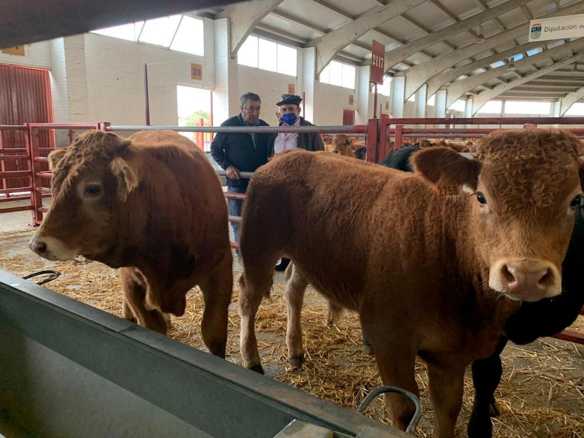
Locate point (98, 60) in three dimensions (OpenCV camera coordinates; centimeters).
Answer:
(-506, -414, 1105)

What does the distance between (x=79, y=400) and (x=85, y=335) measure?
27 cm

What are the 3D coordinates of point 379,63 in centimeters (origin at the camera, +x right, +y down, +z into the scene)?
(93, -165, 449)

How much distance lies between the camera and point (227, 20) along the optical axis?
1349cm

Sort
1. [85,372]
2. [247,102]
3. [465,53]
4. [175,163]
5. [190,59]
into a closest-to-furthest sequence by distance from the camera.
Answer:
[85,372], [175,163], [247,102], [190,59], [465,53]

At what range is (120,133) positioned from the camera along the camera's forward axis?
432 inches

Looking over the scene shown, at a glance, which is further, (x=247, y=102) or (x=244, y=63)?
(x=244, y=63)

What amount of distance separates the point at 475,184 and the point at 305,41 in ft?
57.7

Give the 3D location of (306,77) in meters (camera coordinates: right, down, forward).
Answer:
(0.61, -6.04, 18.08)

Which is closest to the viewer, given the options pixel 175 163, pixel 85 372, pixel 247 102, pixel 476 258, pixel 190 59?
pixel 85 372

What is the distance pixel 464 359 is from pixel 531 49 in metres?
28.5

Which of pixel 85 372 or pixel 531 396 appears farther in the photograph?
pixel 531 396

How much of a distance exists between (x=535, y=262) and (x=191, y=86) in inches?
534

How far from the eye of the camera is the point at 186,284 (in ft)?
7.70

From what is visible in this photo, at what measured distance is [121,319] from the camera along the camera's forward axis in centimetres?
131

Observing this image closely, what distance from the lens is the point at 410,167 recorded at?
2990mm

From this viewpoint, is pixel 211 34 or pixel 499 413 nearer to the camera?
pixel 499 413

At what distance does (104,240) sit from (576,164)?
6.61 feet

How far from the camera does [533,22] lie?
37.7 ft

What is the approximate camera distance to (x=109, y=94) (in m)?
11.3

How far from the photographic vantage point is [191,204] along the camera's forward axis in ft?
7.61

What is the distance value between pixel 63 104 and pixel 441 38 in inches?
631

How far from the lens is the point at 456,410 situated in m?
1.98
